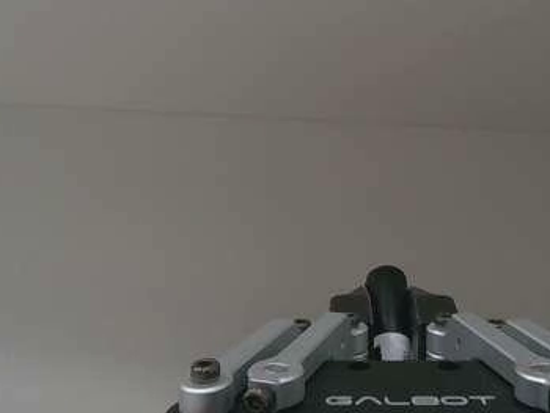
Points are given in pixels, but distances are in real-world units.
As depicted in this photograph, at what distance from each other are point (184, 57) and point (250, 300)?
176mm

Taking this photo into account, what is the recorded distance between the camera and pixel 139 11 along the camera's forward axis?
281mm

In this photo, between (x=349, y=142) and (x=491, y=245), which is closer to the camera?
(x=491, y=245)

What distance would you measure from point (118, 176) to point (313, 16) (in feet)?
0.826

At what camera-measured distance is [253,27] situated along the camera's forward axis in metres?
0.281

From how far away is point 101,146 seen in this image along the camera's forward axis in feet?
1.557

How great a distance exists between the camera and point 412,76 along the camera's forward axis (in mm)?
314

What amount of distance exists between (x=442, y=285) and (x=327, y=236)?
0.273 ft

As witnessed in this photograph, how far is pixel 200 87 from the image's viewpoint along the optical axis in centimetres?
38.4

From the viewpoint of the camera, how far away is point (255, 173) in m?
0.441

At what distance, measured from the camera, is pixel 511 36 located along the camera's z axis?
0.251m

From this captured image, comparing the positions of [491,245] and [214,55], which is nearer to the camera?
[214,55]

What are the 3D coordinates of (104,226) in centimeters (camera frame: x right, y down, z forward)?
(-12.1, 1.4, 46.5)

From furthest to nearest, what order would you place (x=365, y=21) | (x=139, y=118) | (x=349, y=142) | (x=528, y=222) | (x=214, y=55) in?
(x=139, y=118), (x=349, y=142), (x=528, y=222), (x=214, y=55), (x=365, y=21)

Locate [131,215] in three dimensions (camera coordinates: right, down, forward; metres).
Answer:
(-0.101, 0.006, 0.461)

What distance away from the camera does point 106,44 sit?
1.087 feet

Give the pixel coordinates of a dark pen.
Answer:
(387, 302)

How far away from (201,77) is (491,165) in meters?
0.196
